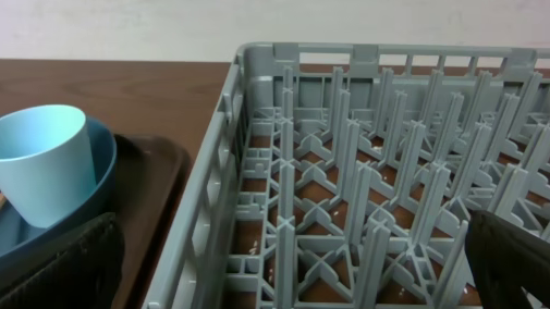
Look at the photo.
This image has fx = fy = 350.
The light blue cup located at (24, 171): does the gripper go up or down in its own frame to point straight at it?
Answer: The gripper should go down.
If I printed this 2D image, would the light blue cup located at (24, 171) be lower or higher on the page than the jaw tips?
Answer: The light blue cup located at (24, 171) is higher in the 2D image.
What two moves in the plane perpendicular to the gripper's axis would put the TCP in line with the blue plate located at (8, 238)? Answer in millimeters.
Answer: Move 227mm left and 140mm down.
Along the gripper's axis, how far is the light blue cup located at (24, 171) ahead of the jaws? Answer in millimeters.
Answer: Looks like 137mm.
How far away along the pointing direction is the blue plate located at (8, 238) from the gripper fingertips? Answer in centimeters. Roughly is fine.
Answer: Approx. 14cm.
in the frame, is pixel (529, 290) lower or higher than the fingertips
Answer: Pixel (529, 290) is lower in the frame.
